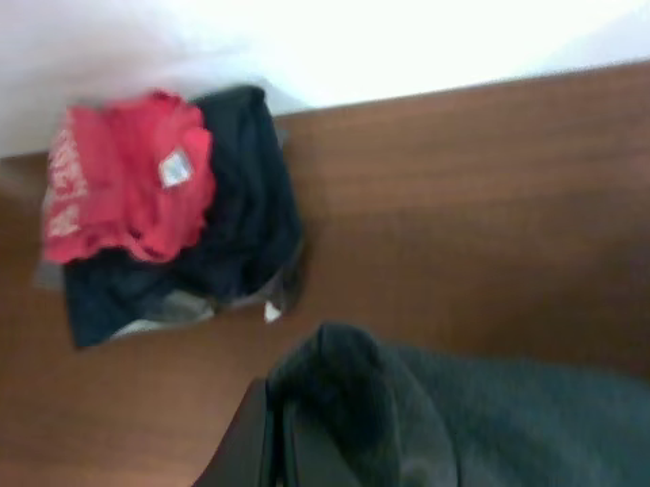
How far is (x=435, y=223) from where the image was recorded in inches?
19.15

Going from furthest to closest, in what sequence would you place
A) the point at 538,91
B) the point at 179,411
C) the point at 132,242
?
the point at 538,91 → the point at 179,411 → the point at 132,242

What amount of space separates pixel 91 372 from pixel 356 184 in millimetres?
380

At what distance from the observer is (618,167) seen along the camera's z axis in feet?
1.562

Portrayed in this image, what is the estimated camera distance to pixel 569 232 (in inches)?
18.14

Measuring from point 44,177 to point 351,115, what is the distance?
451 mm

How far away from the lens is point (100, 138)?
469 mm

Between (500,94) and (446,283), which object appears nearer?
(446,283)

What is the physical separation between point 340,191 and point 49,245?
0.334 meters

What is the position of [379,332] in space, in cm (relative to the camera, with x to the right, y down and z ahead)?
(5.4, 9.0, 45.5)

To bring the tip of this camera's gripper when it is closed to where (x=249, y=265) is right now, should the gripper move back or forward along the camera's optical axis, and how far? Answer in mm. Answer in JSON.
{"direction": "forward", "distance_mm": 337}

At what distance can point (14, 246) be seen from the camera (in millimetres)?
572

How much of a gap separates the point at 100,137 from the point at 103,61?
0.086 metres

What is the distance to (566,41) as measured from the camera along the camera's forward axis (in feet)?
1.576

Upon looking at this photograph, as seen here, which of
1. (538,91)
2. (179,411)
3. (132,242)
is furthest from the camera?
(538,91)

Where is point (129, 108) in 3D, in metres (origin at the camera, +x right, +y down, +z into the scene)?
(-0.220, -0.151, 0.473)

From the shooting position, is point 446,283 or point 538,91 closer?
point 446,283

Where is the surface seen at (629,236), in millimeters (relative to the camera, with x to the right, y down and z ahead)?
(292, -7, 450)

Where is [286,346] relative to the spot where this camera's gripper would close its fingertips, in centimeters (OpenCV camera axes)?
(-3.2, 7.6, 36.9)

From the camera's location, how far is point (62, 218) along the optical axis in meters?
0.451

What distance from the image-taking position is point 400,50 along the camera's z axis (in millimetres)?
480

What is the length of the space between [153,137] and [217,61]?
0.366ft

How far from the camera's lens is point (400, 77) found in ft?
1.708

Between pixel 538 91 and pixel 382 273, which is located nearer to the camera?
pixel 382 273

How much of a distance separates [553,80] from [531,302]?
0.860 feet

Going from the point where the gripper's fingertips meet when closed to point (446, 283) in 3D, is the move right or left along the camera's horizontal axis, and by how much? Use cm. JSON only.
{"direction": "right", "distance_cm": 13.2}

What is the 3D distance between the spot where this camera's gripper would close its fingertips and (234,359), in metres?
0.395
